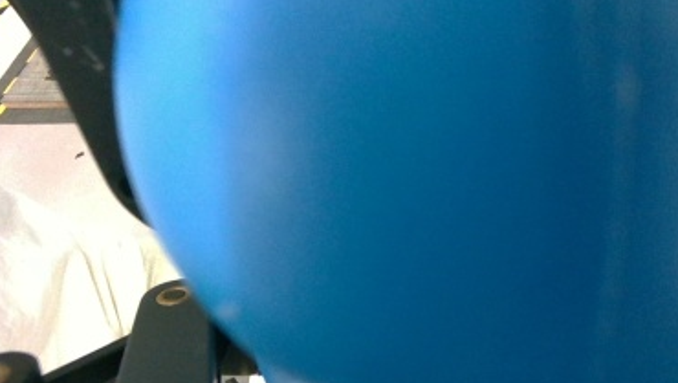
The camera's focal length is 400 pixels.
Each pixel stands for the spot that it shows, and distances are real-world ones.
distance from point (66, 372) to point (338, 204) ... 60 mm
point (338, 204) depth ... 54 mm
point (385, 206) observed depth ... 53 mm
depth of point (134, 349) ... 66 mm
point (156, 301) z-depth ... 80 mm
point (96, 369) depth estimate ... 72 mm
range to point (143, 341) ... 68 mm
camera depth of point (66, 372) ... 70 mm
